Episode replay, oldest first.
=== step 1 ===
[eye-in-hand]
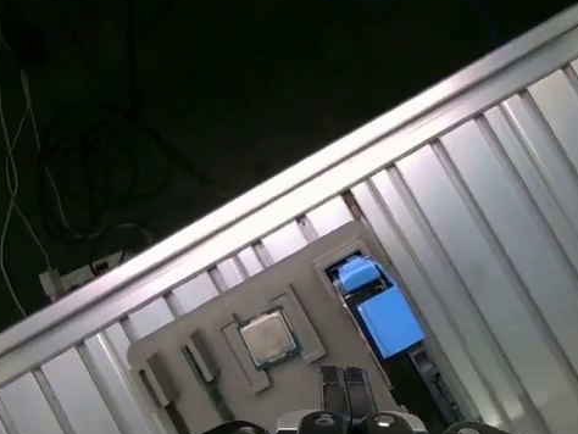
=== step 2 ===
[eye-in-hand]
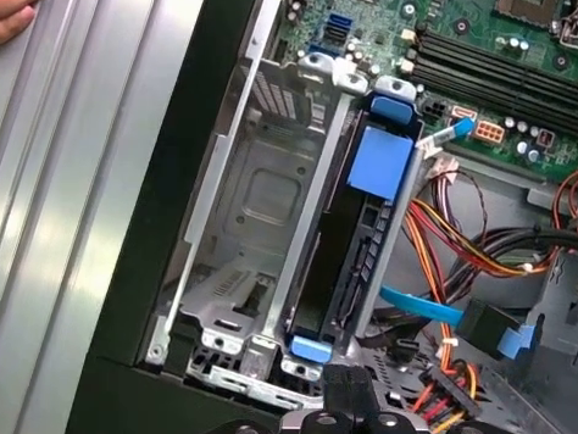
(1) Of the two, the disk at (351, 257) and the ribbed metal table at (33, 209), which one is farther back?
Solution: the ribbed metal table
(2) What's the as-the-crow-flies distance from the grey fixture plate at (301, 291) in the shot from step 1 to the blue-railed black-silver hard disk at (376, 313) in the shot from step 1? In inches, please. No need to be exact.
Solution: 6 in
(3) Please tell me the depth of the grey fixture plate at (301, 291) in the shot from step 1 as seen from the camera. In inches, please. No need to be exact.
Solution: 14 in
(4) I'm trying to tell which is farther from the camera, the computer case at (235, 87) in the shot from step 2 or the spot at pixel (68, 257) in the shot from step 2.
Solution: the spot at pixel (68, 257) in the shot from step 2
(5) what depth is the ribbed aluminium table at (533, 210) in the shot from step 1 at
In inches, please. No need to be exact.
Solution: 14 in
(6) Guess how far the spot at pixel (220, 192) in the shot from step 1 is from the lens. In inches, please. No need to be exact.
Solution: 48 in
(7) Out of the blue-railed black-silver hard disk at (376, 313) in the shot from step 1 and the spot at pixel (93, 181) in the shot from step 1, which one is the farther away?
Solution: the spot at pixel (93, 181) in the shot from step 1
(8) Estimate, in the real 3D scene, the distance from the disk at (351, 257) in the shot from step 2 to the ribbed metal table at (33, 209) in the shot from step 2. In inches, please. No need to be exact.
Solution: 11 in
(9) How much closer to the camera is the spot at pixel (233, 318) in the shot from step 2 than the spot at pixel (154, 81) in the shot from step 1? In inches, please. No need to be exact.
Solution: 40 in
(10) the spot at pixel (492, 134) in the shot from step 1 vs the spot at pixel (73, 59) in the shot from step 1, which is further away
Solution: the spot at pixel (73, 59) in the shot from step 1
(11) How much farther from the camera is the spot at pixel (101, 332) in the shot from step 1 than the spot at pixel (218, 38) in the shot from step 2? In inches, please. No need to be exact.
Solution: 8 in
